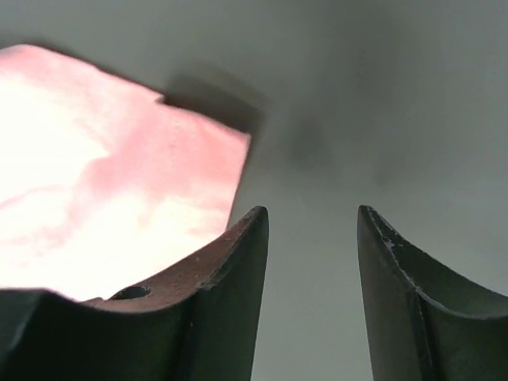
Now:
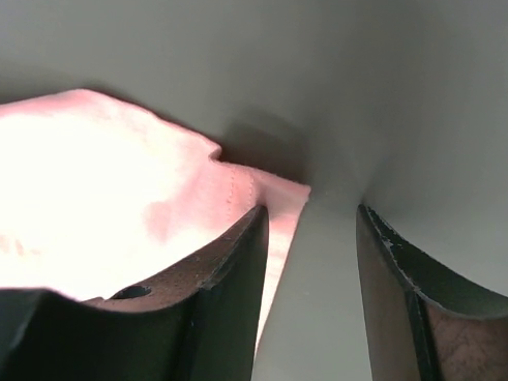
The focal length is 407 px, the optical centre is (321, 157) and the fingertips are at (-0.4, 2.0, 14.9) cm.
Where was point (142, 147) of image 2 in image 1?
[84, 103]
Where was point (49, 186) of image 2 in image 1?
out of view
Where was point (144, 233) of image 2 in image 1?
[85, 192]
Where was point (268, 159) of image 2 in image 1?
[210, 106]
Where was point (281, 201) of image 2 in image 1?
[225, 148]
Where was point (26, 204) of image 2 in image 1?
out of view
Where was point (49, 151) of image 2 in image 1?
out of view
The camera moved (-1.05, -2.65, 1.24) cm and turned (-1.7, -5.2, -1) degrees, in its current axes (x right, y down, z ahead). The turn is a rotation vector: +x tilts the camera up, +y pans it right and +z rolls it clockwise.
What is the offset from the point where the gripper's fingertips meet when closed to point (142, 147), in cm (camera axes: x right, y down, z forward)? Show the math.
Same point in image 1: (84, 103)
Lens distortion: small
Without the rotation = (84, 103) rotated by (1.7, 5.2, 1) degrees = (131, 90)
Parallax in y = 90 - 147 = -57 px
Pixels from centre = 90 - 157 = -67 px
Depth = (focal length × move down - pixels from centre × move ahead) / parallax = (407 × (-2.65) - (-67) × 1.24) / (-57) = (-1078.55 - (-83.08)) / (-57) = -995.47 / (-57) = 17.5 cm
Right of the camera = (x - centre x) × depth / focal length = (142 - 321) × 17.5 / 407 = -7.7 cm
Down from the camera = (y - centre y) × depth / focal length = (147 - 157) × 17.5 / 407 = -0.4 cm
Offset = (right, down, depth) - fingertips = (-7.7, -0.4, 17.5) - (-0.4, 2.0, 14.9) = (-7.3, -2.4, 2.6) cm
If I closed now, would that point be between the fingertips? no
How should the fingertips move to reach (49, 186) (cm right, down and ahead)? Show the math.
Same point in image 1: out of view, so can't triangulate
Depth by eye ≈ 19.0 cm
Right of the camera ≈ -12.9 cm
Down from the camera ≈ 1.4 cm
Offset = (right, down, depth) - fingertips = (-12.9, 1.4, 19.0) - (-0.4, 2.0, 14.9) = (-12.5, -0.6, 4.1) cm
If I closed now, would that point be between the fingertips? no
